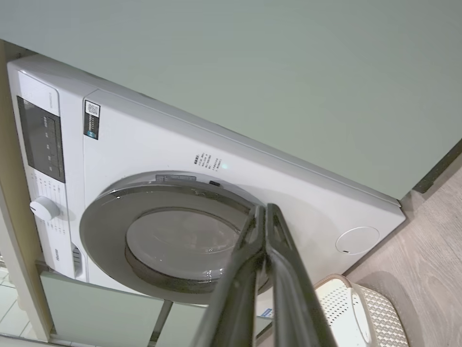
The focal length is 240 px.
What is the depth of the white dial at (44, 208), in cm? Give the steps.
Actual size ≈ 5.3 cm
Endpoints: (36, 198), (52, 218)
Apparent size = √((52 - 36)² + (218 - 198)²) = 26 px
Depth = focal length × actual size / apparent size = 240 × 5.3 / 26 = 48.9 cm
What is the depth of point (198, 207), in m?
0.466
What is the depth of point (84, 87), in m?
0.383
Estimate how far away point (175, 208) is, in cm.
47.5
